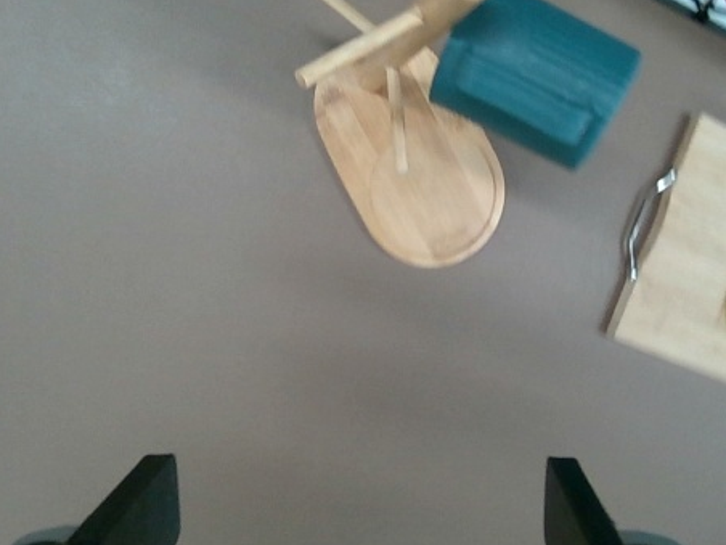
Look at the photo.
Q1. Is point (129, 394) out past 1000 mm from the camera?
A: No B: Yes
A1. A

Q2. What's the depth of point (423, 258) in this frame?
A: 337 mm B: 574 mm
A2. B

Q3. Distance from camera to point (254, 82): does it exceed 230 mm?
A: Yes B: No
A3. A

